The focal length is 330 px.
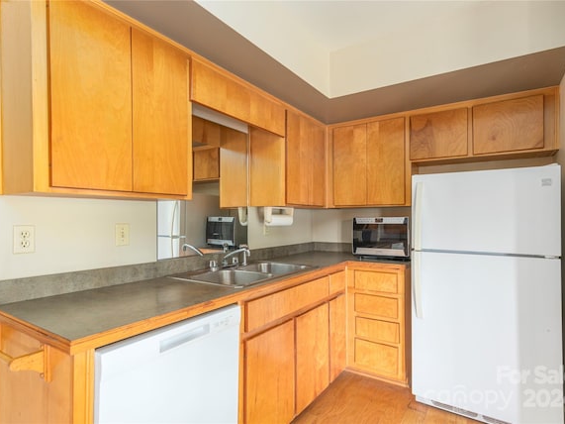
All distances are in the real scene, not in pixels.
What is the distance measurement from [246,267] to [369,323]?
1081 mm

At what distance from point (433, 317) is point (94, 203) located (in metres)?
2.18

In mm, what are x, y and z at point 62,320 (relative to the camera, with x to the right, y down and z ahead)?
(-751, 370, 1118)

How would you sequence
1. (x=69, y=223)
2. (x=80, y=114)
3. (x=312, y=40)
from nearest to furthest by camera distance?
(x=80, y=114) → (x=69, y=223) → (x=312, y=40)

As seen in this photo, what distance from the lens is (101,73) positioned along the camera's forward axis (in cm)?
132

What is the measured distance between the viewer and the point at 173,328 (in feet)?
4.02

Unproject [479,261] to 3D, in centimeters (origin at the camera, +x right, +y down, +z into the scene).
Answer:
(125, 31, 208)

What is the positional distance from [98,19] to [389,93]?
184 cm

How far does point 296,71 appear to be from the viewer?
2063mm

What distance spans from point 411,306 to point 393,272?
0.90 feet

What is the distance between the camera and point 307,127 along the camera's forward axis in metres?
2.81

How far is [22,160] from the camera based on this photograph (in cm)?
121

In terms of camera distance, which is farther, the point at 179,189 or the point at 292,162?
the point at 292,162

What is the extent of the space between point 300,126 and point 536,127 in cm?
167

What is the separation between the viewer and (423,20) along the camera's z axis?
6.77ft

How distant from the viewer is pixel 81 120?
49.4 inches

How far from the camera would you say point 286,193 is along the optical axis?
253cm

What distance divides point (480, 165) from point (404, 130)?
28.9 inches

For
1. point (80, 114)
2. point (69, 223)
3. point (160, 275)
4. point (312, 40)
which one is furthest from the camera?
point (312, 40)

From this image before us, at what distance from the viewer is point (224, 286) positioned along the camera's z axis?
65.2 inches

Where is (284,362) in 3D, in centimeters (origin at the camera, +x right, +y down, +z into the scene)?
(1, 87, 190)

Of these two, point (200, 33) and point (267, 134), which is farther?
point (267, 134)

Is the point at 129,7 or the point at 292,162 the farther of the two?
the point at 292,162
